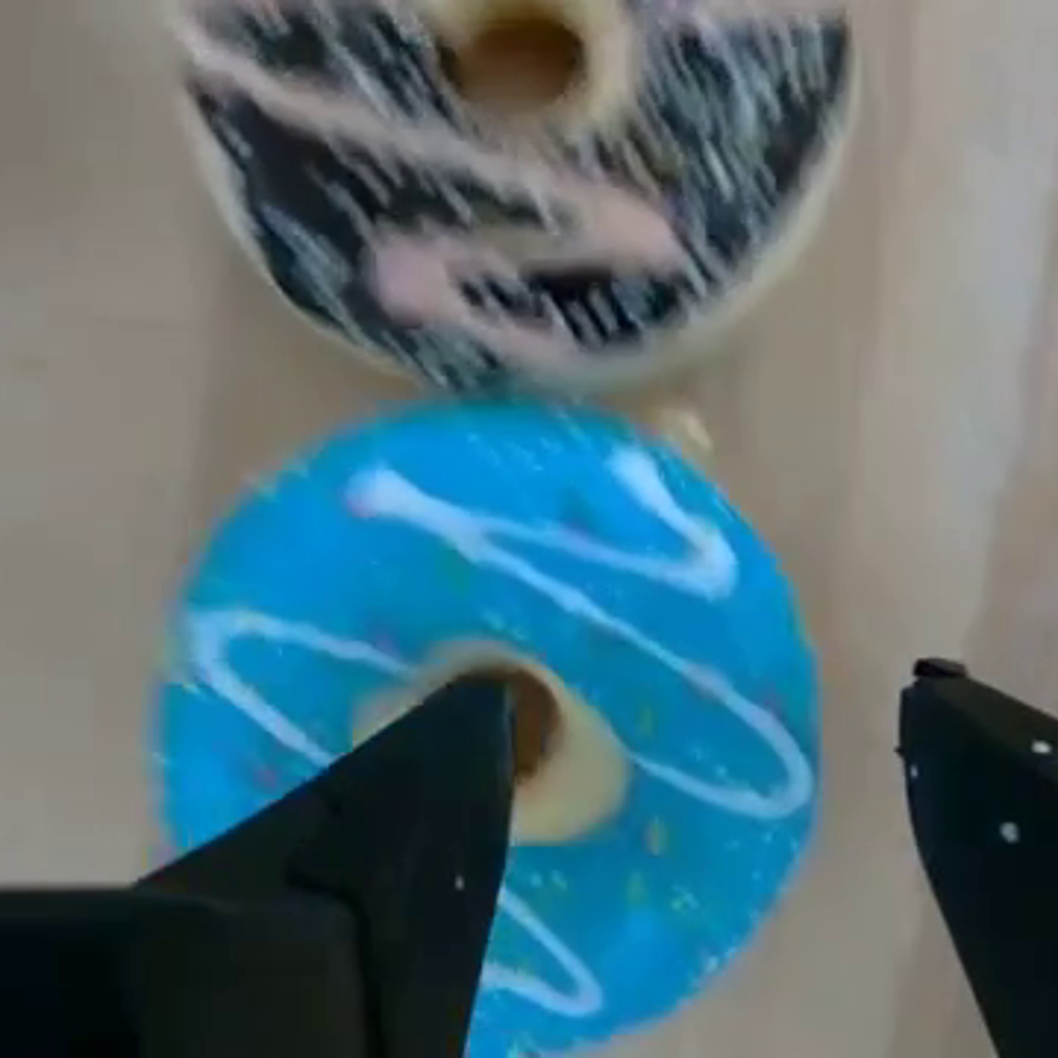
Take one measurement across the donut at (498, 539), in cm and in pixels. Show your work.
Real span ≈ 8.1 cm
Edges: (224, 522), (781, 890)
Apparent span = √((781 - 224)² + (890 - 522)²) = 668 px
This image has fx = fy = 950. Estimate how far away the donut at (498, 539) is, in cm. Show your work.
Depth = focal length × real span / apparent span = 950 × 8.1 / 668 = 11.5 cm
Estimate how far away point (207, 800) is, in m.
0.110
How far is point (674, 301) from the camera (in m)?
0.110
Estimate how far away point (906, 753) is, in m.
0.099
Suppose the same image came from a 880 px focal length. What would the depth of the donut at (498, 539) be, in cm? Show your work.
Depth = focal length × real span / apparent span = 880 × 8.1 / 668 = 10.7 cm
